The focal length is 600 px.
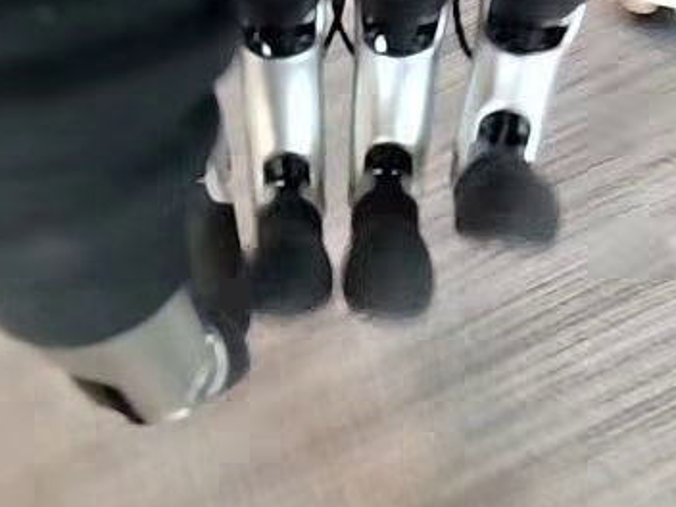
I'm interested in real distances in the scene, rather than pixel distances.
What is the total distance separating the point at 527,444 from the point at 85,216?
54.4cm

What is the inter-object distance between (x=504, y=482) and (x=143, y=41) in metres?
0.553

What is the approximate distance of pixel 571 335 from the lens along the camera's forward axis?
0.573 meters

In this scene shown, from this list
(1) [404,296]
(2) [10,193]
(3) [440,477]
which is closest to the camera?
(2) [10,193]

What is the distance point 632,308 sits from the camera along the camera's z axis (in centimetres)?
57.2

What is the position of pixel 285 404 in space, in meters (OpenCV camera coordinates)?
(-0.052, 0.147, 0.582)

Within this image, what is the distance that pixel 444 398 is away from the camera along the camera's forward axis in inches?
22.42

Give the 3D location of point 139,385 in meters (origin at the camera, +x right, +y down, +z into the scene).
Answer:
(-0.032, 0.021, 0.095)

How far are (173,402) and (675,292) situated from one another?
0.579m

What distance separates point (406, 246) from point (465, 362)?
0.472 m

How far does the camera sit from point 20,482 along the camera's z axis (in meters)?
0.601

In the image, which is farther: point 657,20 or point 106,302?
point 657,20

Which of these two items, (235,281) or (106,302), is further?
(235,281)

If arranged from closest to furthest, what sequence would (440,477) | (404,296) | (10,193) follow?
(10,193) → (404,296) → (440,477)

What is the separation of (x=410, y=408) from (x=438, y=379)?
0.127ft

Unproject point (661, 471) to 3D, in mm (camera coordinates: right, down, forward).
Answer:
(276, 187, 525)

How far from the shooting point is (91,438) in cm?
60.3

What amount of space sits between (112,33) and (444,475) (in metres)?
0.547

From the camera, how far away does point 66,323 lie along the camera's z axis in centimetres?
8.2

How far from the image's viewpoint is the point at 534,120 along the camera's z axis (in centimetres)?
12.5

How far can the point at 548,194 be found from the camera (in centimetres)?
12.3

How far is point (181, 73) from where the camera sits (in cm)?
6.8

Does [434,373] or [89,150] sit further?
[434,373]
